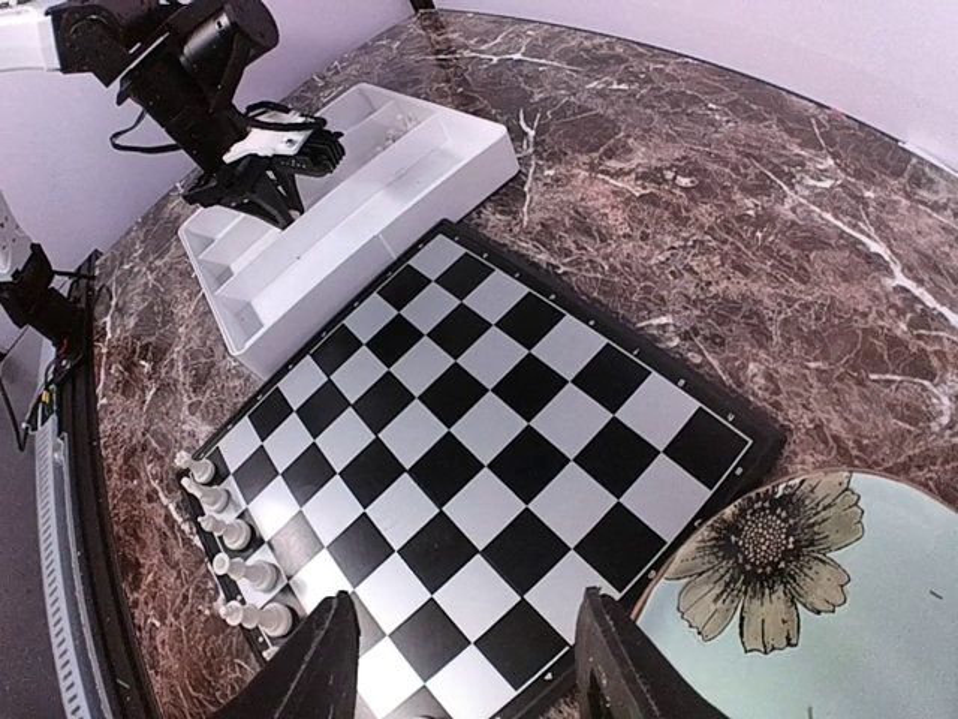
Query: left shift needed to align gripper with the small white pawn at (201, 468)? Answer yes or no.
Result: yes
Query: Forward distance along the gripper's axis, fingertips to the small white pawn at (201, 468)?
Result: The small white pawn at (201, 468): 19.3 cm.
Query: by how far is the pale green flowered plate at (806, 605) above or below the gripper axis in the wrist cam image
Result: Move 8.8 cm down.
Query: What is the remaining forward travel for the fingers to reach the white tray at (424, 161)?
Result: Something like 42.7 cm.
Query: how much to move the arm left or right and up or down so it lines up with the white tray at (424, 161)
Result: Roughly 4.0 cm left and 6.0 cm up.
Query: Which way should I jog the tool to line it up with the pale green flowered plate at (806, 605), left or right?
Result: That's right.
Query: Along the approach vector, what's the offset from the TCP to the pale green flowered plate at (806, 605)?
Result: 5.1 cm from the fingertips.
